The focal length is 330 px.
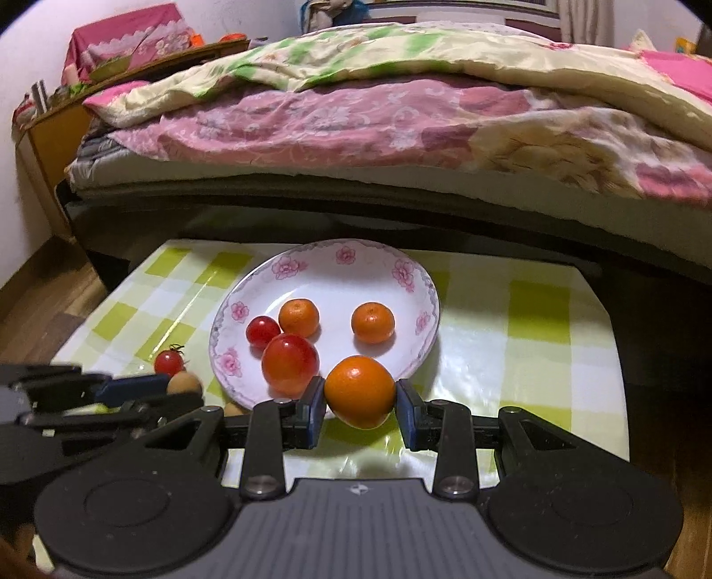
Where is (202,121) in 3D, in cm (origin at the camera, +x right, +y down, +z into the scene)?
(-18.5, -22.5, 31.9)

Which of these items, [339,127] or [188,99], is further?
[188,99]

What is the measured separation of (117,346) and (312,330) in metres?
0.23

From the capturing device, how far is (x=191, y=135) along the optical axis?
0.32m

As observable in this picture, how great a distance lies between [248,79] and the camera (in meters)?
0.31

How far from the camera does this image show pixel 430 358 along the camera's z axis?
246 millimetres

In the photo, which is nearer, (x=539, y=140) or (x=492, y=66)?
(x=539, y=140)

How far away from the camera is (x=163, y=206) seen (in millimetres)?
427

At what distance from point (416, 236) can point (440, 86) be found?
0.14m

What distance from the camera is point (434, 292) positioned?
0.24m

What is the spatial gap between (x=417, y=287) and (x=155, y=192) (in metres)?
0.43

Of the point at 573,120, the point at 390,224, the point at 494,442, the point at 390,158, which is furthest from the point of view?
the point at 390,224

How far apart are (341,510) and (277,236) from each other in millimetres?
348

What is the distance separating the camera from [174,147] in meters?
0.33

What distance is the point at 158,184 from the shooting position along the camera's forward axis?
1.382ft

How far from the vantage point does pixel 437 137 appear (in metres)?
0.21

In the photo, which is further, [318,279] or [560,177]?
[318,279]

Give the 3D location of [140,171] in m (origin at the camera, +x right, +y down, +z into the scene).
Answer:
(-0.344, -0.219, 0.410)

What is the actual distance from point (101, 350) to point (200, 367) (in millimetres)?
154

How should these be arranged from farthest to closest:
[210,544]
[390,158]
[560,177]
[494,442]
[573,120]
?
1. [390,158]
2. [560,177]
3. [573,120]
4. [494,442]
5. [210,544]

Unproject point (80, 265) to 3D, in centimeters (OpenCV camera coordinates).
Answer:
(-114.8, -18.6, 100.9)

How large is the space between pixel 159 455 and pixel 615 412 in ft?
0.86

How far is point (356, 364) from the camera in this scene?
0.13m
